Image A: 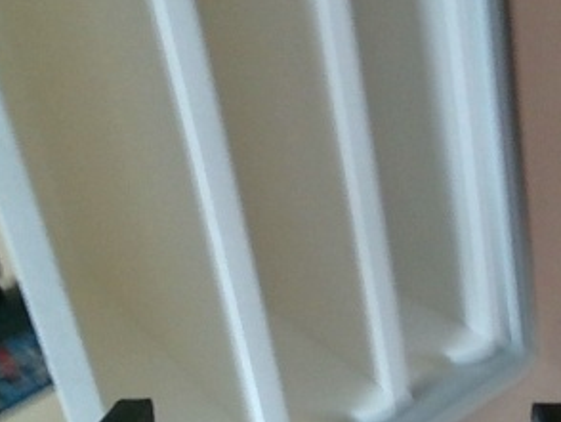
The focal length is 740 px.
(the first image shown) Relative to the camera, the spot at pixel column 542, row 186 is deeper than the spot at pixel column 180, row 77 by eight centimetres.
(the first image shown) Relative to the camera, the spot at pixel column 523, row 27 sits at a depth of thirty-two centimetres.
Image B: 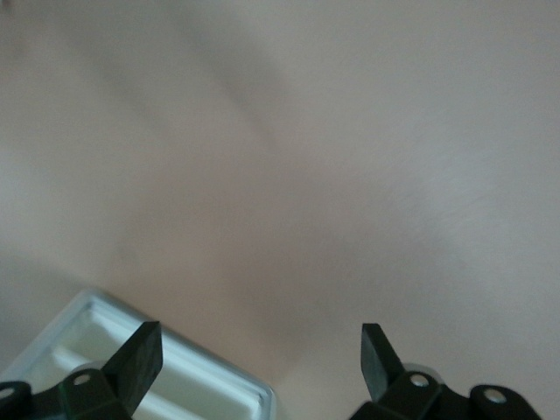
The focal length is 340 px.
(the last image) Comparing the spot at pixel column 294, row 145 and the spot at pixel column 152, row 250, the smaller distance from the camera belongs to the spot at pixel column 294, row 145.
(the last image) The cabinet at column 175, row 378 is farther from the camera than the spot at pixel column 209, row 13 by seventeen centimetres.
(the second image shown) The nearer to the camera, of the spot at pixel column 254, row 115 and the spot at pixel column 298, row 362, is the spot at pixel column 254, row 115.
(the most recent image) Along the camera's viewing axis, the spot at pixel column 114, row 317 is forty-two centimetres out.
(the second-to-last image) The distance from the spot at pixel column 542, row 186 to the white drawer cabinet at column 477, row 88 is six centimetres.
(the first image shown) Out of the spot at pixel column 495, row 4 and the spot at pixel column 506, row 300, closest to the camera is the spot at pixel column 495, row 4.
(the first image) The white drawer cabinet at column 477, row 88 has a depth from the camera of thirty-four centimetres.
